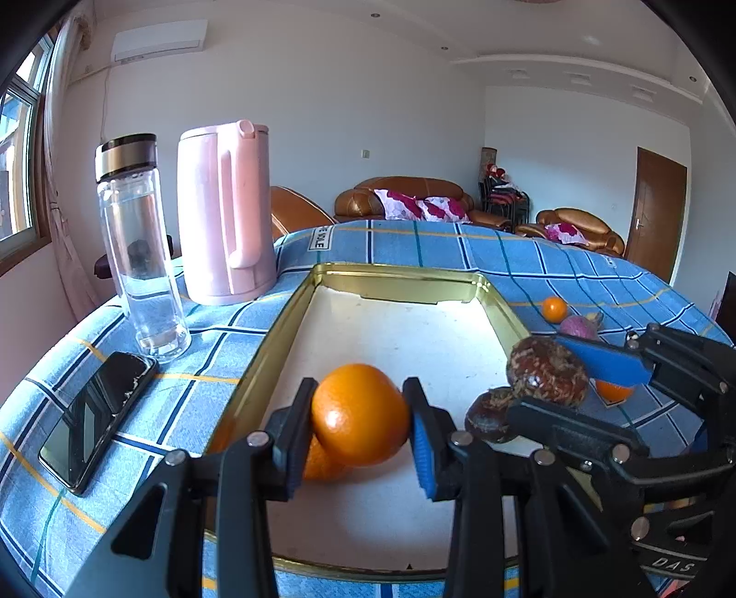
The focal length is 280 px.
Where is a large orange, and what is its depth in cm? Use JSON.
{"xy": [359, 410], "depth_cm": 8.7}
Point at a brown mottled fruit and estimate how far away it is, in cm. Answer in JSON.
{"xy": [543, 370], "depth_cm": 8.7}
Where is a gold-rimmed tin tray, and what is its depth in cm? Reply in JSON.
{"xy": [402, 320], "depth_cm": 29.1}
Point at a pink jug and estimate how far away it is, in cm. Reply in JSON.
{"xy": [223, 190], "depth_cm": 25.6}
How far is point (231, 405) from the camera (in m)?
0.130
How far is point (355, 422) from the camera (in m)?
0.085
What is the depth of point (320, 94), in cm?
203.8
